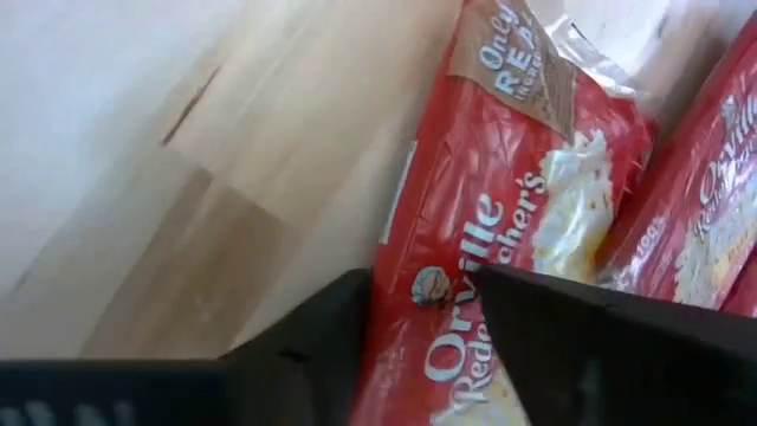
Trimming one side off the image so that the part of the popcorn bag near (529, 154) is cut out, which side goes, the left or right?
Right
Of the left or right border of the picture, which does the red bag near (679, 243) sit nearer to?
Right
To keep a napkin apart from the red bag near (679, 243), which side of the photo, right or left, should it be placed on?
Left
